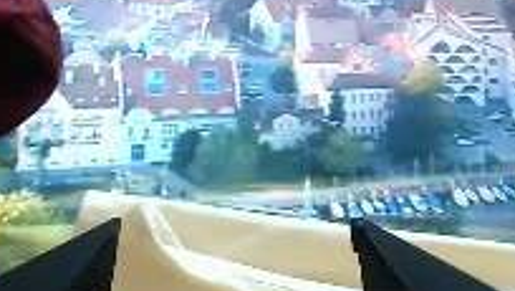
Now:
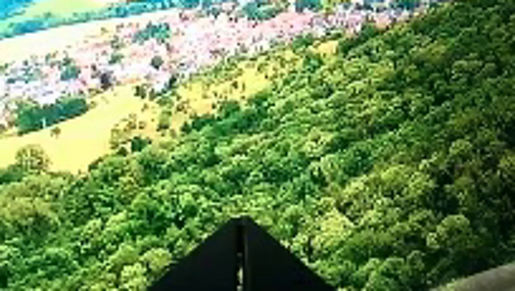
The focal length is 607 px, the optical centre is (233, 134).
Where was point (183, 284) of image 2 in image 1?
on the gripper
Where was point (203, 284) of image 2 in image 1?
on the gripper
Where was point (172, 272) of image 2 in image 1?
on the gripper
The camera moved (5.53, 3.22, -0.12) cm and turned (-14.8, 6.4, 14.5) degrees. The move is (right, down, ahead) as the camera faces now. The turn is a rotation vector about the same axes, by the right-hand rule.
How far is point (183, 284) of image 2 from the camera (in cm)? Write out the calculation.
In image 1: it moves with the camera, so can't triangulate
Depth ≈ 11.2 cm
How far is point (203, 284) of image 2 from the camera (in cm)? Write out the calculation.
In image 1: it moves with the camera, so can't triangulate
Depth ≈ 11.3 cm
